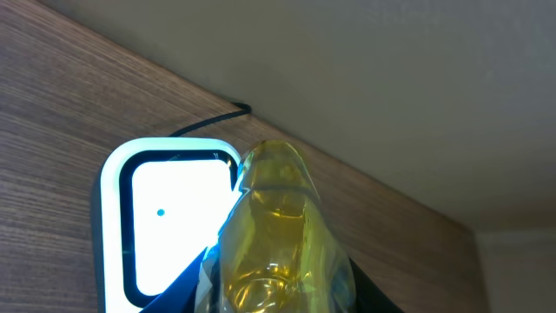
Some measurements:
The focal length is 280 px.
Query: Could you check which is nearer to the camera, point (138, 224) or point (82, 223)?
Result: point (138, 224)
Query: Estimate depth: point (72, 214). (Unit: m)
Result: 0.197
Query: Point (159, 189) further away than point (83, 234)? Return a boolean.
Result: false
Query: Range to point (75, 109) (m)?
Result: 0.218
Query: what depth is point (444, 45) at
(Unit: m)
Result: 0.232
